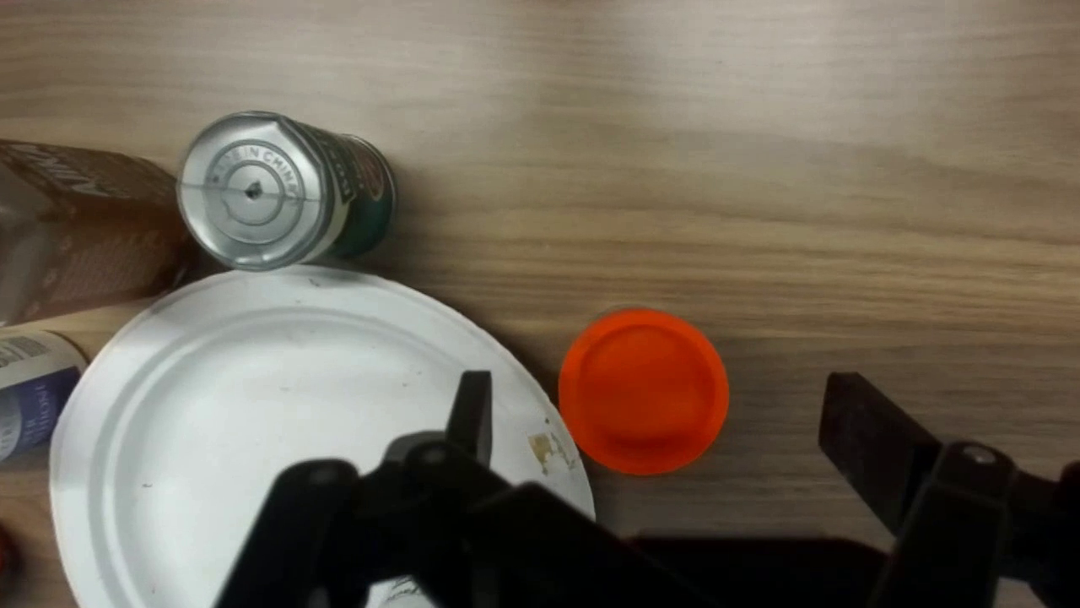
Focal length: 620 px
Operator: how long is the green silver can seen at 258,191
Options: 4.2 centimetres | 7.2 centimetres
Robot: 7.2 centimetres
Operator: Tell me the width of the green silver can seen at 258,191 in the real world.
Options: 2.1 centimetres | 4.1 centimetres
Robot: 4.1 centimetres
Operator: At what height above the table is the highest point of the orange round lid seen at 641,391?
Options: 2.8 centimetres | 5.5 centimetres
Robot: 5.5 centimetres
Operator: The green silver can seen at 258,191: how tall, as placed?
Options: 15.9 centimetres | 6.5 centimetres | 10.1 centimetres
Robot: 6.5 centimetres
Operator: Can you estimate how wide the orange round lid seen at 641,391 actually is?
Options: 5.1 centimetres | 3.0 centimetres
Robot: 5.1 centimetres
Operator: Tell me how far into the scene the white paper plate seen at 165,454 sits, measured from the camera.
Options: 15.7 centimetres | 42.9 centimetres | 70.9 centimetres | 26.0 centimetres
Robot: 26.0 centimetres
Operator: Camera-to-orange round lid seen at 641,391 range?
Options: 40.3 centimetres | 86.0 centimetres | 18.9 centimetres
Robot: 18.9 centimetres
